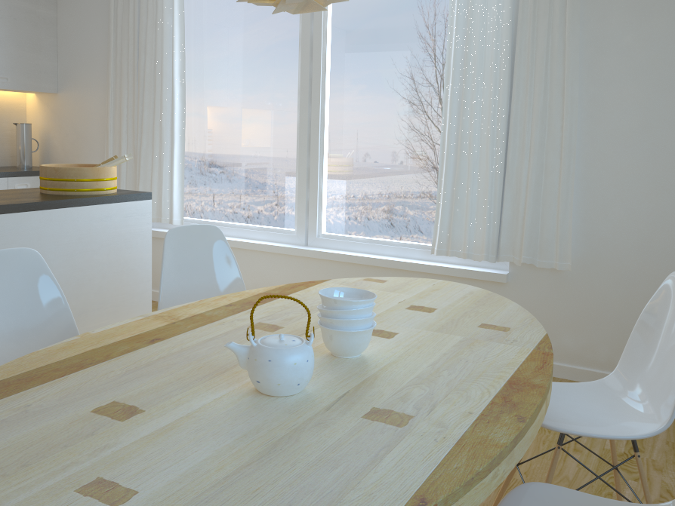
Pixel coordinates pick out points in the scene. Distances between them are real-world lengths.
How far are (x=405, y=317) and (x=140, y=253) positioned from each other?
194cm

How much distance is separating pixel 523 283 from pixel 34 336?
2.54 m

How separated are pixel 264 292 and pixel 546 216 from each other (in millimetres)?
1829

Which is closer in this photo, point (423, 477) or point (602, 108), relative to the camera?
point (423, 477)

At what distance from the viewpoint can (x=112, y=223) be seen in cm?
337

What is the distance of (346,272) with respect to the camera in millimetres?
4264

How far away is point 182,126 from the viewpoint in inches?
185

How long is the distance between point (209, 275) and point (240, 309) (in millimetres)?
700

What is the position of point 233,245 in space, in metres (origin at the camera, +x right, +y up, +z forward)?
(-0.71, 0.05, 4.60)

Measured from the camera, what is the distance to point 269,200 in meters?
4.58

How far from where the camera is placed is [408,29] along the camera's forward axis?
12.9ft

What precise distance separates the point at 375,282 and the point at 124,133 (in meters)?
3.05

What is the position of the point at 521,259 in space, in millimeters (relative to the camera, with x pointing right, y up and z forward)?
(991, -31, 3606)

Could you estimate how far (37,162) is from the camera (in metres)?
5.53

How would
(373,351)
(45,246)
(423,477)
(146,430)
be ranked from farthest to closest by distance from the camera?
(45,246)
(373,351)
(146,430)
(423,477)

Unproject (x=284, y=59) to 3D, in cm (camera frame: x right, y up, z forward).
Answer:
(-35, 128, 437)

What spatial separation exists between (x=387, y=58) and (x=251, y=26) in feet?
3.44

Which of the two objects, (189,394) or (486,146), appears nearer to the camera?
(189,394)

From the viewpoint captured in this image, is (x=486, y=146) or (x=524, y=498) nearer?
(x=524, y=498)

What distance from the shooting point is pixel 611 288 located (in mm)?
3513

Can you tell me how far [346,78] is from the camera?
13.7 ft

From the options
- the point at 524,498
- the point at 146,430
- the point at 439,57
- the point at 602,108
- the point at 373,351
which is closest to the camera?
the point at 146,430

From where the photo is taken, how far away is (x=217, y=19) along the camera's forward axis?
458 centimetres
